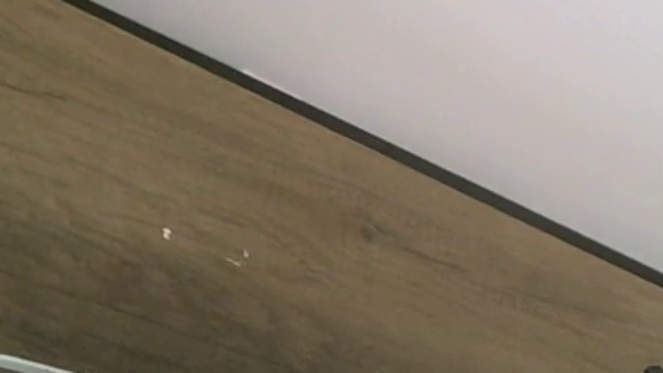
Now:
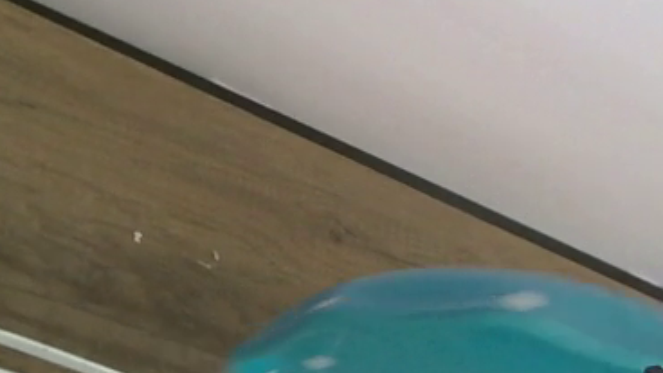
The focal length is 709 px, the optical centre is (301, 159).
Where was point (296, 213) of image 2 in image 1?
[326, 209]
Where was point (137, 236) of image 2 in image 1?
[166, 233]
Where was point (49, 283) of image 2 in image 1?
[78, 280]
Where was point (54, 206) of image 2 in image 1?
[83, 201]
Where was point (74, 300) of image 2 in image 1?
[103, 297]
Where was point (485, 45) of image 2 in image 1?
[525, 41]
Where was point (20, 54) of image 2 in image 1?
[50, 44]
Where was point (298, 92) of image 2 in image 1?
[329, 85]
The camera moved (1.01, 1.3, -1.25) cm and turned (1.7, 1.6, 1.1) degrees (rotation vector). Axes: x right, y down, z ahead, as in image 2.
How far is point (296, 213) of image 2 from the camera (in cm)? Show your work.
Match in image 1: (326, 209)
Lens distortion: small
Without the rotation = (326, 209) rotated by (-1.7, -1.6, -1.1) degrees = (307, 230)
Disparity in y = 230 - 213 = 17 px
Pixels from centre = 230 - 159 = 71 px
Depth = (focal length * move down - pixels from centre * move ahead) / disparity = (709 * 1.3 - 71 * (-1.25)) / 17 = (921.7 - (-88.75)) / 17 = 1010.45 / 17 = 59.4 cm
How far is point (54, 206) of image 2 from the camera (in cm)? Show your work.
Match in image 1: (83, 201)
Lens distortion: small
Without the rotation = (83, 201) rotated by (-1.7, -1.6, -1.1) degrees = (62, 227)
Disparity in y = 227 - 206 = 21 px
Pixels from centre = 227 - 159 = 68 px
Depth = (focal length * move down - pixels from centre * move ahead) / disparity = (709 * 1.3 - 68 * (-1.25)) / 21 = (921.7 - (-85)) / 21 = 1006.7 / 21 = 47.9 cm
